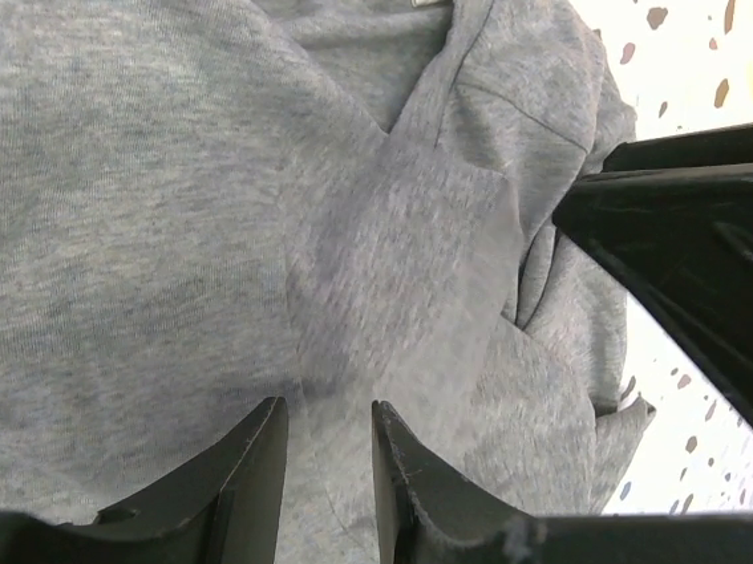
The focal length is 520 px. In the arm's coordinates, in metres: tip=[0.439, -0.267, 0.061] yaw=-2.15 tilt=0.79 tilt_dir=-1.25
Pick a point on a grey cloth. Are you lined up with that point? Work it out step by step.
Grey cloth: pixel (217, 206)
Where the gripper would land, going straight down: (298, 387)
Offset right in the image ≈ -0.020 m
Offset up in the image ≈ 0.056 m
Image right, in the arm's axes = (cos(yaw), sin(yaw)) = (cos(-2.15), sin(-2.15)) = (-0.547, -0.837)
Image up, in the arm's axes = (-sin(yaw), cos(yaw)) = (0.837, -0.547)
Move = offset right · image right + offset up · image up = -0.020 · (-0.547, -0.837) + 0.056 · (0.837, -0.547) = (0.058, -0.014) m
New position = tip + move = (0.439, -0.267) + (0.058, -0.014) = (0.497, -0.281) m
Distance to move = √(0.058² + (-0.014)²) = 0.060 m
Lined up (within 0.02 m)? 0.060 ≥ 0.02, so no
